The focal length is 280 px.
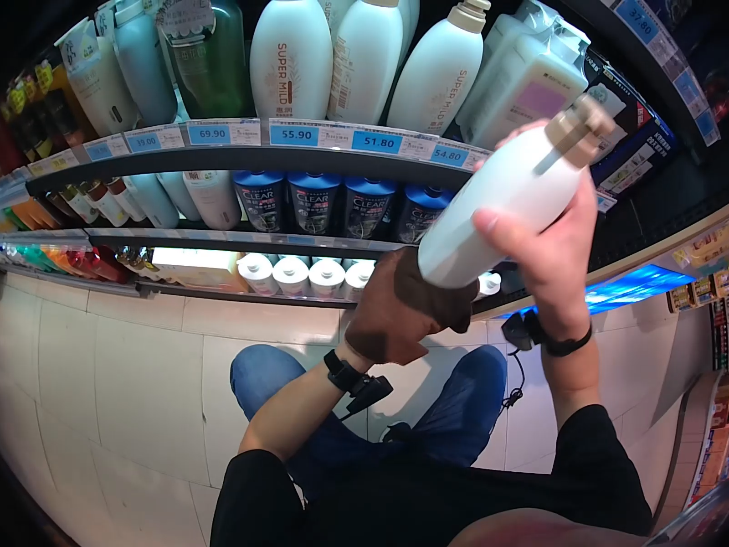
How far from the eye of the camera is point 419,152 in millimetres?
304

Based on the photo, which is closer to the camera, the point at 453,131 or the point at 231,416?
the point at 453,131

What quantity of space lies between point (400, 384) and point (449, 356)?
0.224 meters

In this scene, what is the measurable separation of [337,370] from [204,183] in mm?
363

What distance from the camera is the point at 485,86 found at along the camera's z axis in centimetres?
26.7

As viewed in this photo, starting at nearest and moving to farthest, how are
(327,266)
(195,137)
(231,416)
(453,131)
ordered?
(195,137), (453,131), (327,266), (231,416)

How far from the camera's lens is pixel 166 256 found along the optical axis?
1.890ft

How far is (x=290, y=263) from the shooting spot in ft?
2.217

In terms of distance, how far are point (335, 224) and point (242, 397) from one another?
362 mm

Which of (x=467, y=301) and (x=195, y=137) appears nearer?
(x=195, y=137)

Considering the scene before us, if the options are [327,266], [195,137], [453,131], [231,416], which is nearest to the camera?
[195,137]

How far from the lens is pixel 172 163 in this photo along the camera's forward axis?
0.322 meters

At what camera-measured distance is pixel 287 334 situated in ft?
3.034

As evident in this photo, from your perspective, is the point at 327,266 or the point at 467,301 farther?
the point at 327,266

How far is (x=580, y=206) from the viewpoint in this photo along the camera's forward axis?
6.00 inches

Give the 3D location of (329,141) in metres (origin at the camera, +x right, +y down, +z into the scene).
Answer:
(-0.042, -0.149, 0.291)

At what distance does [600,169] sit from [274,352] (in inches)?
24.01

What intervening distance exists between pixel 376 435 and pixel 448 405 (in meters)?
0.357

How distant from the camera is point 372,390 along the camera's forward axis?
37.3 centimetres

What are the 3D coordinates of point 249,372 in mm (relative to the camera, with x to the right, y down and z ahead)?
(-187, 157, 403)

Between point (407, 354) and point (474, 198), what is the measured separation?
0.279 m

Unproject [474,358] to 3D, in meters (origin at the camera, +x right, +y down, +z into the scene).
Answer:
(0.299, 0.236, 0.700)

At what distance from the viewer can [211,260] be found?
59.9 centimetres
